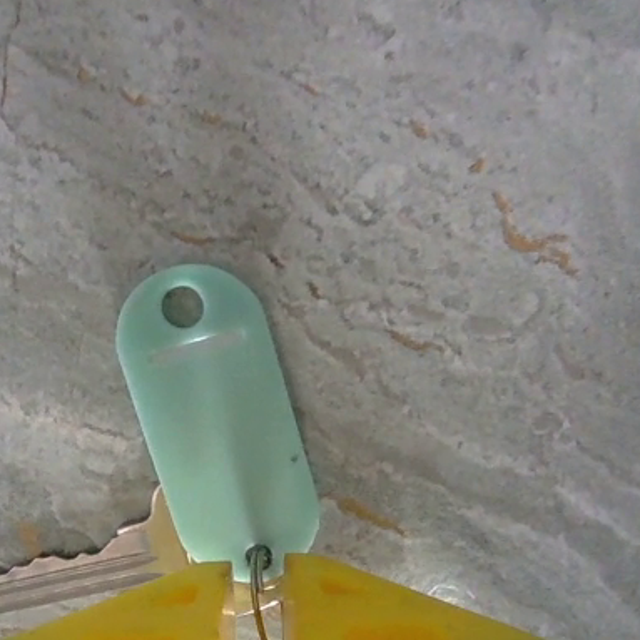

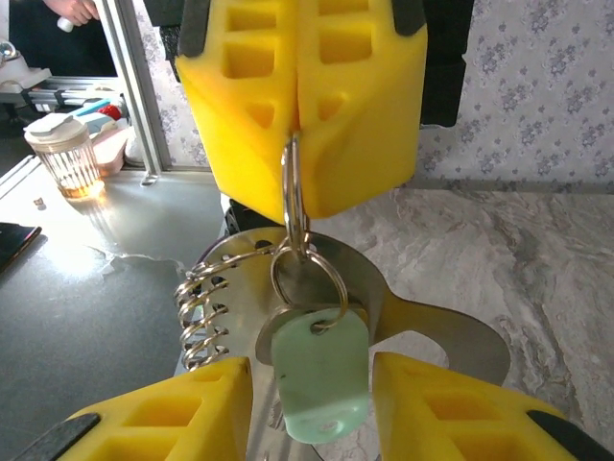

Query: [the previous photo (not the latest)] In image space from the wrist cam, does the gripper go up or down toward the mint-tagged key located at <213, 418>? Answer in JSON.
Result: {"value": "up"}
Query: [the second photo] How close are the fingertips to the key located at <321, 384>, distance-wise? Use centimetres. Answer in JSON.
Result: {"value_cm": 0.8}
